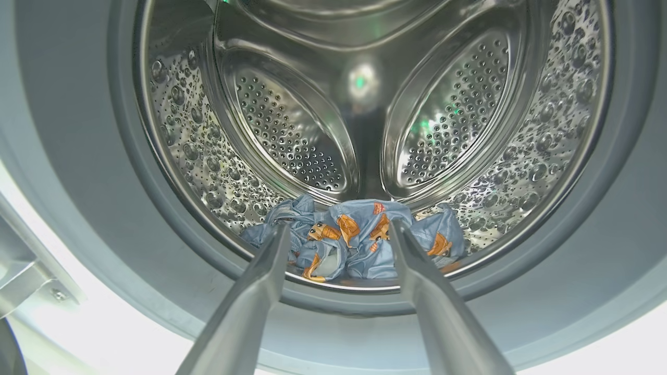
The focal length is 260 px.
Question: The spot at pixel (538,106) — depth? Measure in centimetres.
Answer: About 34.0 centimetres

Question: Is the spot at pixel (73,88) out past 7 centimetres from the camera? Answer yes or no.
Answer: Yes

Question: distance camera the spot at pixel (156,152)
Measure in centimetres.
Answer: About 18.4 centimetres

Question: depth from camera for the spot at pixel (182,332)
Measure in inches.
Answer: About 6.9 inches

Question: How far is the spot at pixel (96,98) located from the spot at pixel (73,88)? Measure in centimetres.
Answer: About 1.4 centimetres

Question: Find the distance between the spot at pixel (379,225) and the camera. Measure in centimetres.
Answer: About 34.2 centimetres

